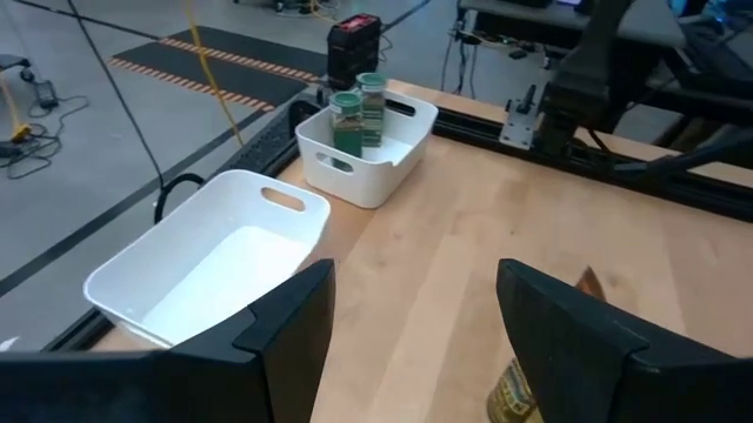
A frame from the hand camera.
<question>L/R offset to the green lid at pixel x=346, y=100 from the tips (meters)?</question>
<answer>left by 0.056</answer>
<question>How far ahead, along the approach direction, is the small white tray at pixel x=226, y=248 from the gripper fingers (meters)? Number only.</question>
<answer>0.305</answer>
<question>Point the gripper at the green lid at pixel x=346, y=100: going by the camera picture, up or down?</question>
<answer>up</answer>
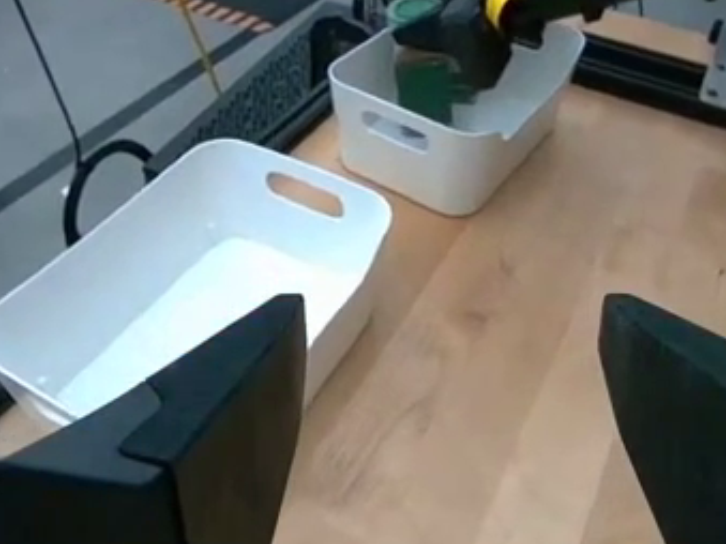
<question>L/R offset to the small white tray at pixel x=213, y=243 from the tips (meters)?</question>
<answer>left by 0.130</answer>
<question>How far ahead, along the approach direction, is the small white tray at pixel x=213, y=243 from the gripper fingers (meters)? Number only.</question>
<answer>0.342</answer>
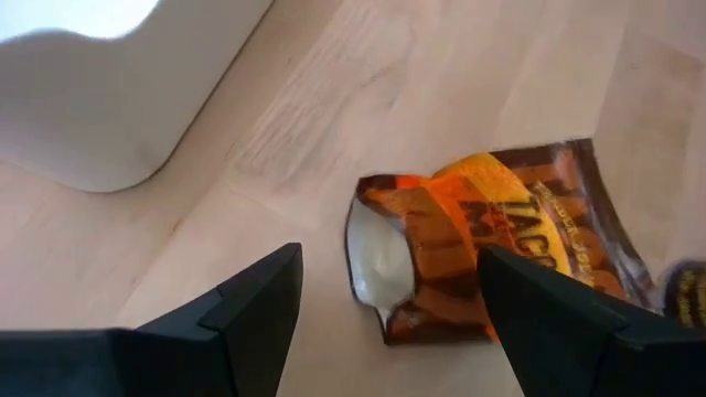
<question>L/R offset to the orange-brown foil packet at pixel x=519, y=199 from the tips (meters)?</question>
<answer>right by 0.059</answer>
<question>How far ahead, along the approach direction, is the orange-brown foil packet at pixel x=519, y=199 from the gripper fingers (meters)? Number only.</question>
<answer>0.047</answer>
